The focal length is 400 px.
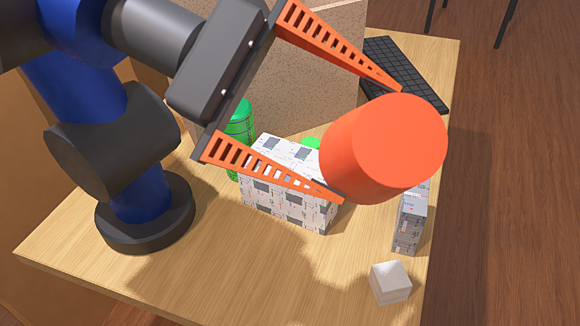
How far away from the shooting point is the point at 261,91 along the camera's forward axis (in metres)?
0.630

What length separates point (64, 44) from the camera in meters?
0.243

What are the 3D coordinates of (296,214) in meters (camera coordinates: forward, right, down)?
(0.562, 0.010, 0.072)

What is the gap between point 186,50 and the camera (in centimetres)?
23.9

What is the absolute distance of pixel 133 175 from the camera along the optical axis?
1.539 feet

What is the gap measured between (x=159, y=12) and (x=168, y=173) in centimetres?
40.4

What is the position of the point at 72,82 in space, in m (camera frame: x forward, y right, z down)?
(0.414, -0.225, -0.083)

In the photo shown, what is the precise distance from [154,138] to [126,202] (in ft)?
0.334

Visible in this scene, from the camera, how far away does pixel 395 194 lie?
9.32 inches

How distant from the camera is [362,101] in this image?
31.14 inches

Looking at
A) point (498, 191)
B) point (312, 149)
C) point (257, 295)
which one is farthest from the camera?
point (498, 191)

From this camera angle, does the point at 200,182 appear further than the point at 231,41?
Yes

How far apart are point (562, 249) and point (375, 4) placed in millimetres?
1883

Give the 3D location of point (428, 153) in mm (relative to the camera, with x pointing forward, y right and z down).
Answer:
(209, 72, -5)

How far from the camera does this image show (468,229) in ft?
4.325

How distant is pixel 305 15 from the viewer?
0.251m

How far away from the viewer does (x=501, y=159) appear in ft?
5.078

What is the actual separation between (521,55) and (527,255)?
1.283 meters

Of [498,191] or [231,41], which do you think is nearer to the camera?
[231,41]

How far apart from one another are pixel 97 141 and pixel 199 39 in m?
0.249

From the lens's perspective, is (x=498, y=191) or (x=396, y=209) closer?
(x=396, y=209)

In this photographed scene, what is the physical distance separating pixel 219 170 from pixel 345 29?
304mm

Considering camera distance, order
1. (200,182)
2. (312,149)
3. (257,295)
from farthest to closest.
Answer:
(200,182) → (312,149) → (257,295)
